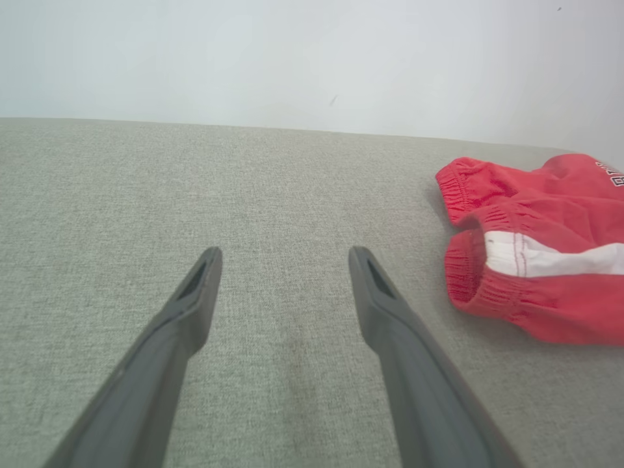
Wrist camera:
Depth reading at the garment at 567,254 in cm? Close to 16.8 centimeters.
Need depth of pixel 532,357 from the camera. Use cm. 18.5 centimeters, roughly.
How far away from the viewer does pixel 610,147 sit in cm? Pixel 610,147 sits about 83.0 centimeters away.
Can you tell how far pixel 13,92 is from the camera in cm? Around 43.2 centimeters.
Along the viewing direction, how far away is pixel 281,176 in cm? 27.8 centimeters, roughly.
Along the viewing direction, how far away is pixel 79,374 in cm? Somewhere near 12.4 centimeters.
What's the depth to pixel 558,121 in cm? It's 74.1 centimeters away.
